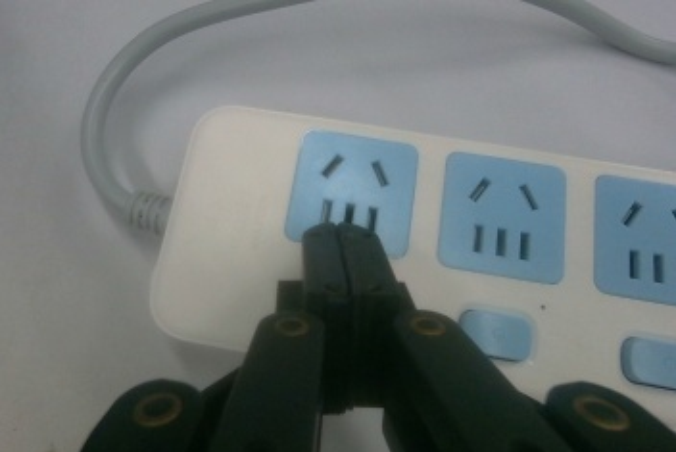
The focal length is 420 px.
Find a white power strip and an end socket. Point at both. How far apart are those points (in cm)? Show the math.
White power strip: pixel (229, 252), depth ~ 11.6 cm
End socket: pixel (350, 199), depth ~ 11.9 cm
Offset across the image ~ 3.7 cm
Depth offset = 11.9 - 11.6 = 0.3 cm
Distance = sqrt(offset across the image**2 + depth offset**2) = sqrt(3.7**2 + 0.3**2) = 3.7 cm
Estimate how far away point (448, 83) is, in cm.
16.3
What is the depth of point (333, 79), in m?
0.163
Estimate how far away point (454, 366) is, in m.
0.061
